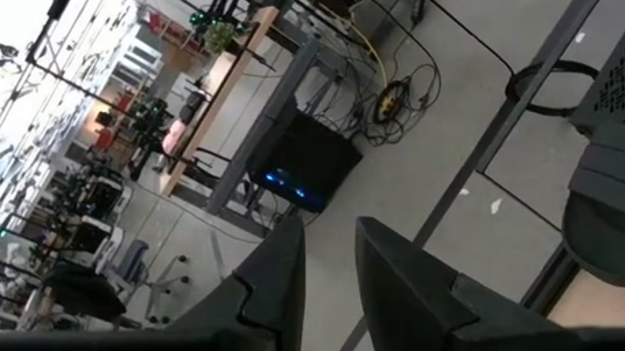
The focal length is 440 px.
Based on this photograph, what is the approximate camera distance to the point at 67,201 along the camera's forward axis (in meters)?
4.018

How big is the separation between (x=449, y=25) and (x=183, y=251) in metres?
3.312

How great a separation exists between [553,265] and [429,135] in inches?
70.80

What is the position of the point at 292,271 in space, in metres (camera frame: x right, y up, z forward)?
(-0.003, -0.016, 0.075)

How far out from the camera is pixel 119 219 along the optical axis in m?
4.452

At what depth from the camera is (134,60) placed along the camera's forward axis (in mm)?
3260

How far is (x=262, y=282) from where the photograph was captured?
70mm

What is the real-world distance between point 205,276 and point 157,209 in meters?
1.250

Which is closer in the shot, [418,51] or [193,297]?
[418,51]

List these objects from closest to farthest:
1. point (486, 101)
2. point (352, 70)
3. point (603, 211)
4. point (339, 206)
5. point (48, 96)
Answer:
point (603, 211) → point (486, 101) → point (339, 206) → point (352, 70) → point (48, 96)

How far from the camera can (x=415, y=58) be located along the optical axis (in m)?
2.656

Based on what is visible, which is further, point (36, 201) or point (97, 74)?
point (36, 201)

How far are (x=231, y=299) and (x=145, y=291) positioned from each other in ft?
15.170

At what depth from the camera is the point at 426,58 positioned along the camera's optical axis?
2.561 metres

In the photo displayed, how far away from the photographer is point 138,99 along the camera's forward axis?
10.940 ft

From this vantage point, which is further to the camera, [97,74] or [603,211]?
[97,74]

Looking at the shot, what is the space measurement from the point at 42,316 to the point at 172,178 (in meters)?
1.919

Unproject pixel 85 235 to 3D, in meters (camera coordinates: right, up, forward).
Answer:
(-2.200, -0.581, 4.160)

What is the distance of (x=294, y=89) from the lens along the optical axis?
267.7 centimetres

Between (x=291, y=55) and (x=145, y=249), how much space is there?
2519mm

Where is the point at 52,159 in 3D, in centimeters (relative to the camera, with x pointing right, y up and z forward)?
(-233.9, 14.6, 381.2)

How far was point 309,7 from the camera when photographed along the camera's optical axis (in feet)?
9.154

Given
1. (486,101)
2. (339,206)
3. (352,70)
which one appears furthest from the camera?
(352,70)
